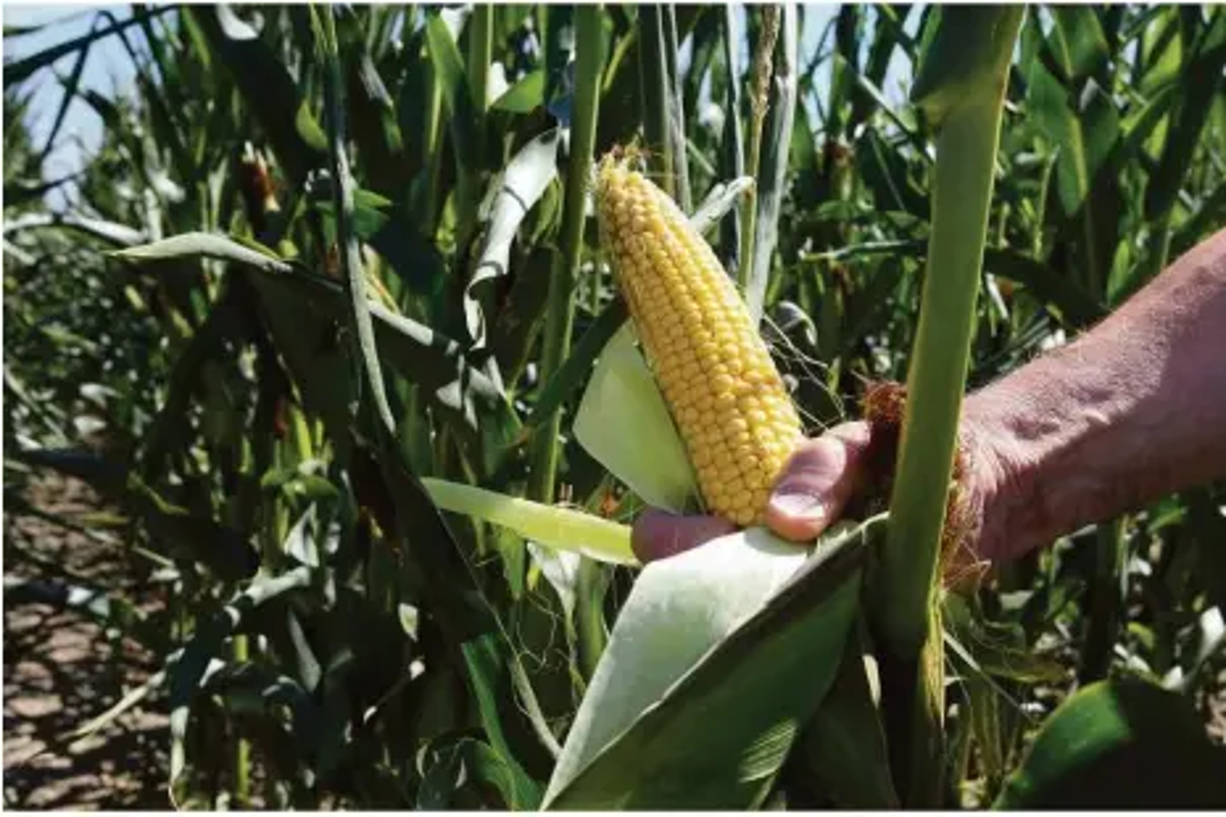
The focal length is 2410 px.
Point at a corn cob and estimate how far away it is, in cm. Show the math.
Location: (697, 343)
Endpoints: (613, 154), (760, 520)
Span in the image = √((760 - 613)² + (520 - 154)²) = 394 px
Physical span ≈ 16.5 cm
Distance from the camera = focal length · physical span / span in the image = 2410 · 16.5 / 394 = 100.9 cm
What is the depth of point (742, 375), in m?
0.992
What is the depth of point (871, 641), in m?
0.828
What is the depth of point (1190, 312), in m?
1.113
